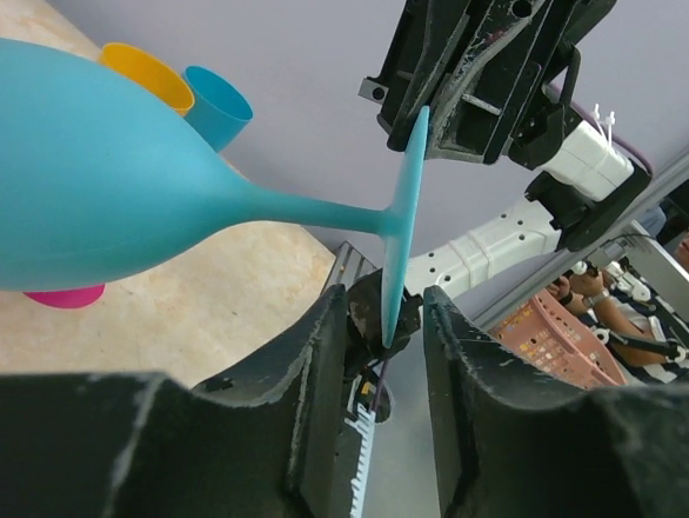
Do we move right or left to line up with the yellow bowl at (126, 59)? Answer: left
What's the approach distance from the fingertips to the yellow bowl (cm)? Round it. Answer: 31
